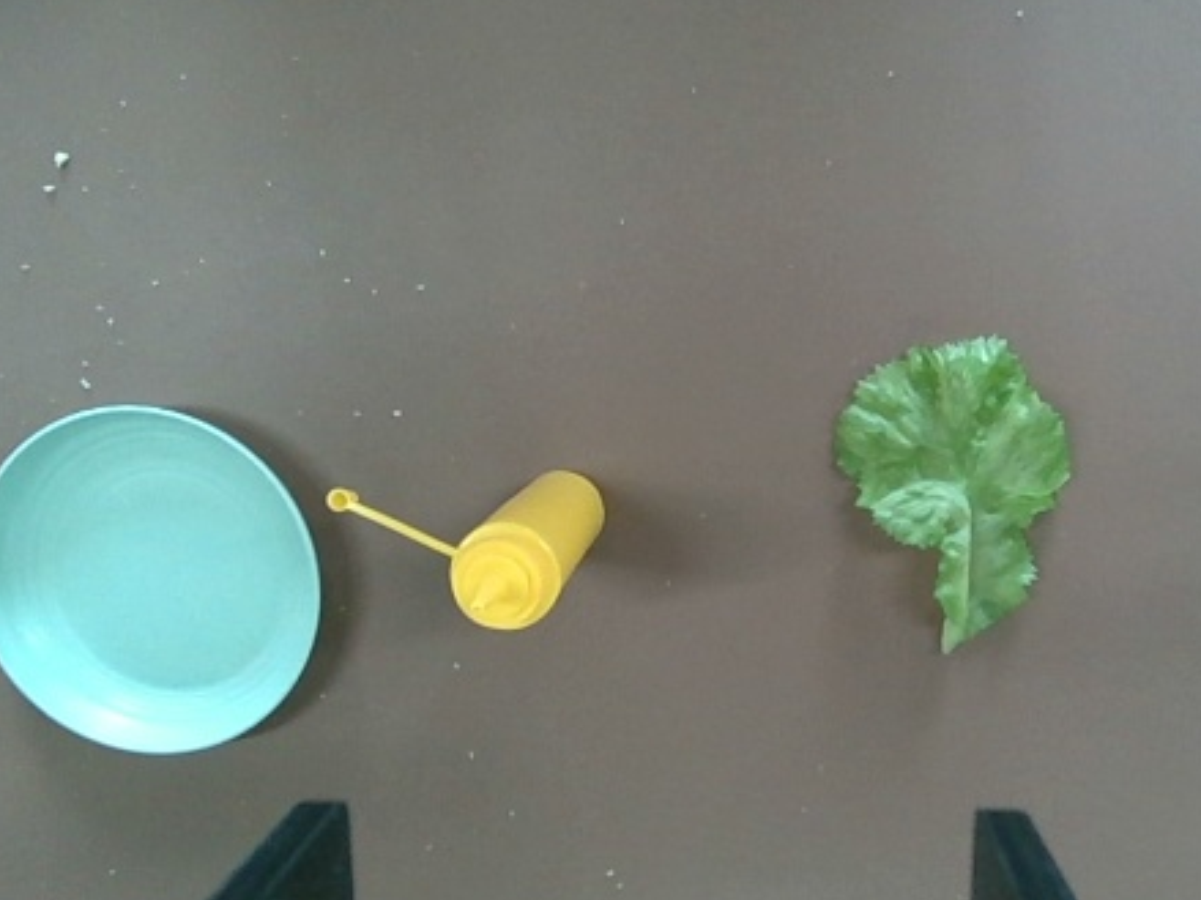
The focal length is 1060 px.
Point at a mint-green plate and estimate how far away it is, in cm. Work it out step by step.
Position in the image: (143, 559)
Edges: (144, 408), (144, 750)
Size in pixels = 750 - 408 = 342 px
Real size ≈ 19.6 cm
Depth = focal length * real size / size in pixels = 1060 * 19.6 / 342 = 60.7 cm
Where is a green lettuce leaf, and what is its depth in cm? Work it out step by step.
Position in the image: (950, 444)
Edges: (901, 361), (1031, 583)
Size in pixels = sqrt((1031 - 901)^2 + (583 - 361)^2) = 257 px
Real size ≈ 14.1 cm
Depth = focal length * real size / size in pixels = 1060 * 14.1 / 257 = 58.2 cm
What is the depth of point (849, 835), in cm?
61.2
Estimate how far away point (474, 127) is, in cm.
56.4
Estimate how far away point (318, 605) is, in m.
0.58
